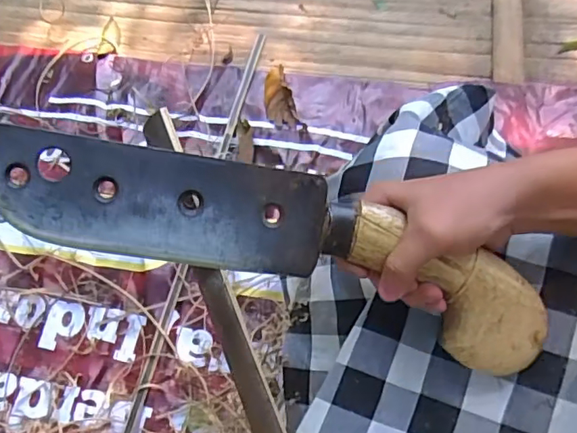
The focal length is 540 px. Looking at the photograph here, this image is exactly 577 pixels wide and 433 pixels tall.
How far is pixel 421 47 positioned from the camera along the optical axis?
31.66 inches

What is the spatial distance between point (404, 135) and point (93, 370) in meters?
0.41

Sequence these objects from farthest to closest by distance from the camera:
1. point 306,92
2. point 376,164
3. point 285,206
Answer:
point 306,92 > point 376,164 > point 285,206

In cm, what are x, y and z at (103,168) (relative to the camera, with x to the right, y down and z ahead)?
(-11.3, -3.0, 32.4)

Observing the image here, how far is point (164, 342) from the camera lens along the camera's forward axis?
59.2cm

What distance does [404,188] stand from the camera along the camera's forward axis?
14.42 inches

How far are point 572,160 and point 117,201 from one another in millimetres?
292

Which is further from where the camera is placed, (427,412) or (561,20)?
(561,20)

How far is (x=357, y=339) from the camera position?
0.39m

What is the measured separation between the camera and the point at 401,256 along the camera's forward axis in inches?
13.18

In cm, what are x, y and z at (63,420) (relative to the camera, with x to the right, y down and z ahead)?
(-23.9, 21.6, 55.9)

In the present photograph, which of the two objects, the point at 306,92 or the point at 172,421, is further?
the point at 306,92

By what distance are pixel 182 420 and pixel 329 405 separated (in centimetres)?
23.7

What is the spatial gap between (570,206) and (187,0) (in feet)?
2.39

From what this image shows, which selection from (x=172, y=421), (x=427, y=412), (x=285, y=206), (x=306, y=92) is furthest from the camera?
(x=306, y=92)

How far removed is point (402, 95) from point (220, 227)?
48.8cm

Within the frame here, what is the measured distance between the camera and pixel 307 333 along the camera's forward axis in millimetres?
468

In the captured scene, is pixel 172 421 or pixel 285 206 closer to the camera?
pixel 285 206

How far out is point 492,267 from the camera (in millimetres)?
360

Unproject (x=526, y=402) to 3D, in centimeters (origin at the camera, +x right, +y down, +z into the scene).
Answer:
(16.8, 13.1, 39.1)

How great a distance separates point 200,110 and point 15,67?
0.33m

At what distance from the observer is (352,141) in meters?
0.72

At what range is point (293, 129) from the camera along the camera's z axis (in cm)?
72.2
